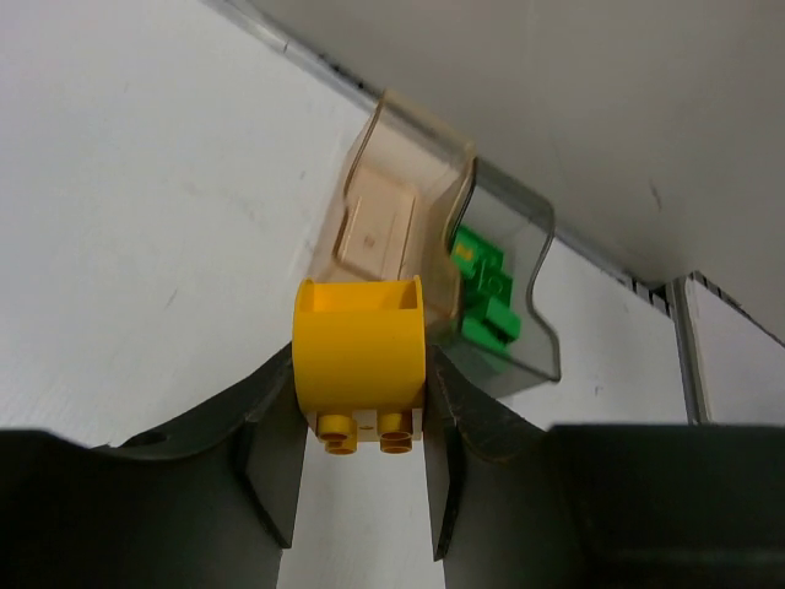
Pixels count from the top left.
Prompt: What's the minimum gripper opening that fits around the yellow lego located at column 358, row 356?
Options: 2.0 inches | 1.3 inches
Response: 1.3 inches

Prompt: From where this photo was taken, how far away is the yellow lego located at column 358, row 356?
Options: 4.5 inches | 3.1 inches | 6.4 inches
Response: 4.5 inches

